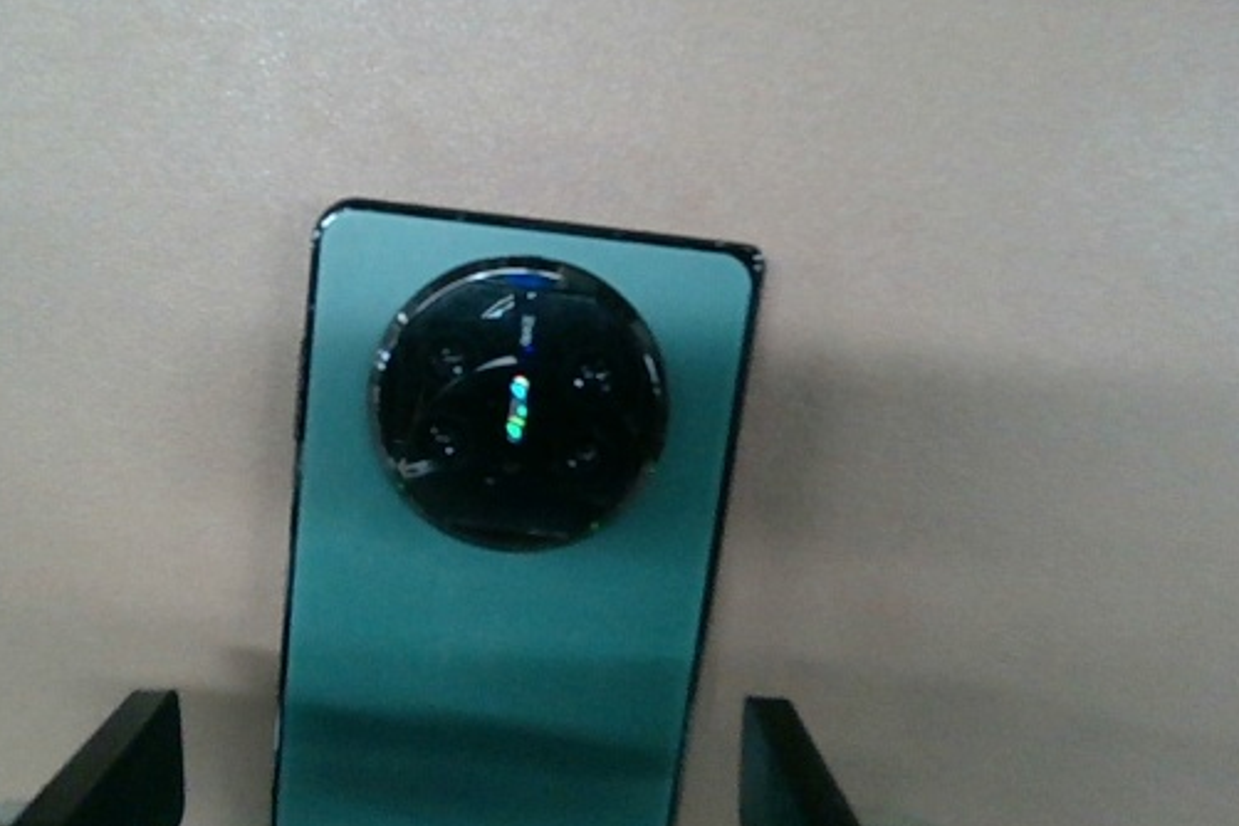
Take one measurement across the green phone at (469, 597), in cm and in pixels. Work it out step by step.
Real size ≈ 6.9 cm
Edges: (289, 577), (702, 623)
Size in pixels = √((702 − 289)² + (623 − 577)²) = 416 px
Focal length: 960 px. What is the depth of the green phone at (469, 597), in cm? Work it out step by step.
Distance from the camera = focal length × real size / size in pixels = 960 × 6.9 / 416 = 15.9 cm
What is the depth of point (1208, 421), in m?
0.16
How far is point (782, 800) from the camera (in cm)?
12.4
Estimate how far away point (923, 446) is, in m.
0.16
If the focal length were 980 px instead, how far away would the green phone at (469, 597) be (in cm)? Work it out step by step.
Distance from the camera = focal length × real size / size in pixels = 980 × 6.9 / 416 = 16.3 cm
